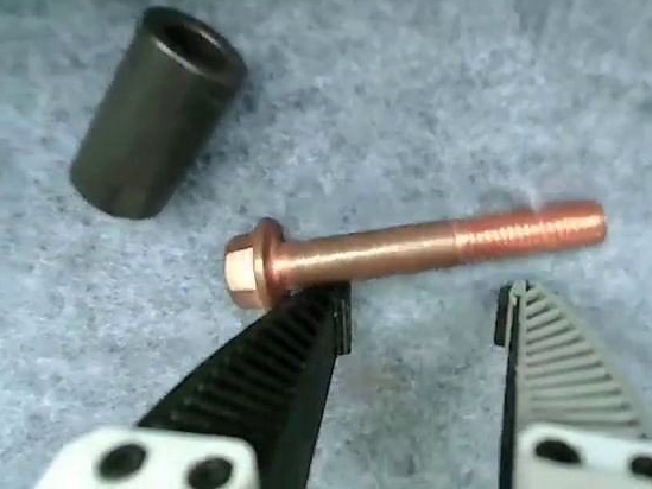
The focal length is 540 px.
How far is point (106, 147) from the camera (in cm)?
10.4
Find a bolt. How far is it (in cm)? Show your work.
Position in the image: (412, 253)
Edges: (224, 272), (586, 200)
Span in pixels = √((586 − 224)² + (272 − 200)²) = 369 px
Real span ≈ 8.3 cm
Depth = focal length × real span ÷ span in pixels = 540 × 8.3 ÷ 369 = 12.1 cm
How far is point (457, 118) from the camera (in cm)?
11.1
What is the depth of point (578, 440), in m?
0.07
